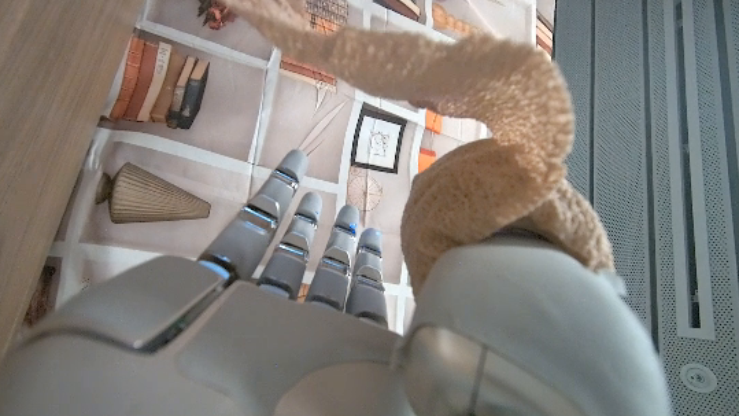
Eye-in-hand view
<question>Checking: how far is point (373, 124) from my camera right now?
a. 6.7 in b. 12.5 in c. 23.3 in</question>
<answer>c. 23.3 in</answer>
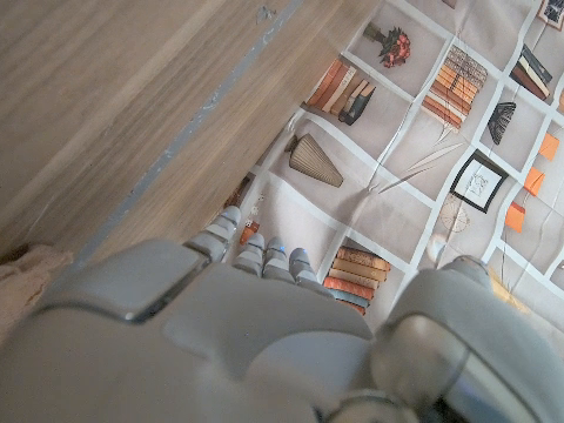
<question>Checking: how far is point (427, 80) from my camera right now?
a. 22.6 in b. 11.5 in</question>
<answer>a. 22.6 in</answer>
